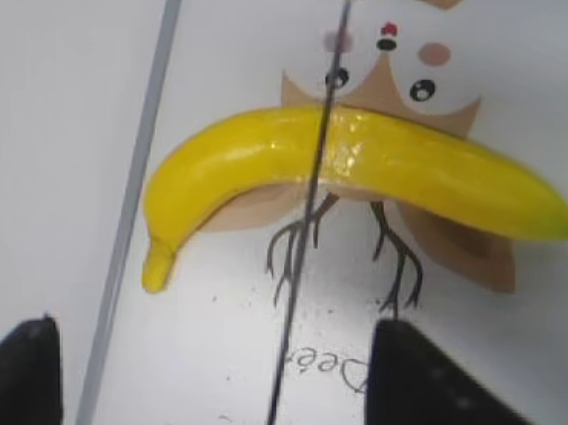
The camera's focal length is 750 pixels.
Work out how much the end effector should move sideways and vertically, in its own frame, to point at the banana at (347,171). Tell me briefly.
Shift 5.9cm to the right and 3.4cm down.
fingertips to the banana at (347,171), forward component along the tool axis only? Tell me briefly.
Around 19.3cm forward.
